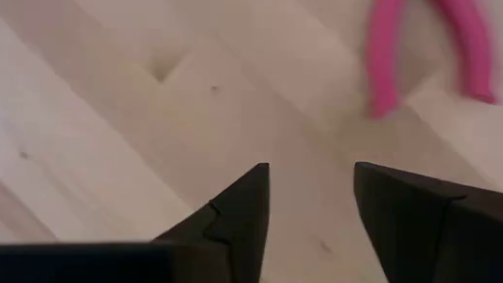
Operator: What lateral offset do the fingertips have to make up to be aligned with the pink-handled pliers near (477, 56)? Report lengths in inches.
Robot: 4 inches to the right
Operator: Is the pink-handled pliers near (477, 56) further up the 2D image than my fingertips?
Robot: yes
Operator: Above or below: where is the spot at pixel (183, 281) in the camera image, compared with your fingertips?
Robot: below
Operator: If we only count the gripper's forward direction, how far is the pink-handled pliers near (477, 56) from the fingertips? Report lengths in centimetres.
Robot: around 7 centimetres
